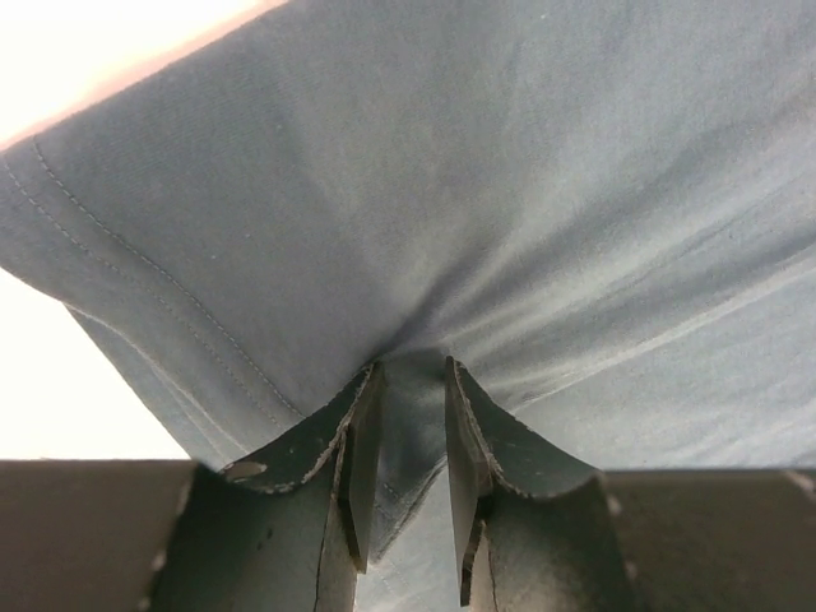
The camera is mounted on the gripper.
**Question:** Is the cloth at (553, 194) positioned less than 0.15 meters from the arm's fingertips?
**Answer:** Yes

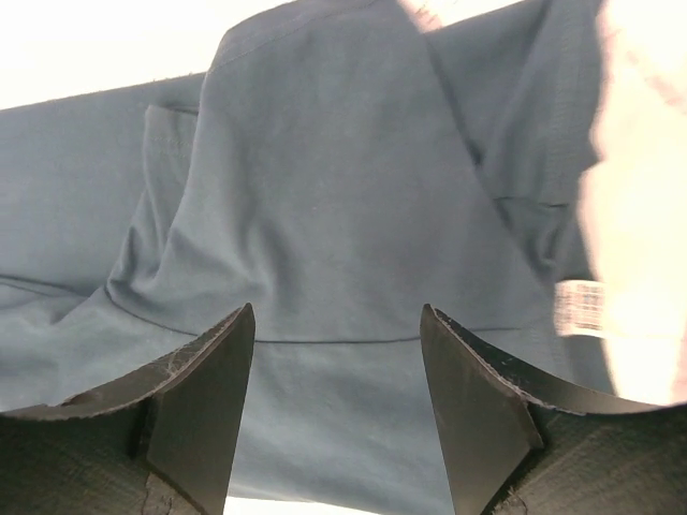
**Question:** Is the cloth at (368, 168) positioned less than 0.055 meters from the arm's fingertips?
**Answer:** No

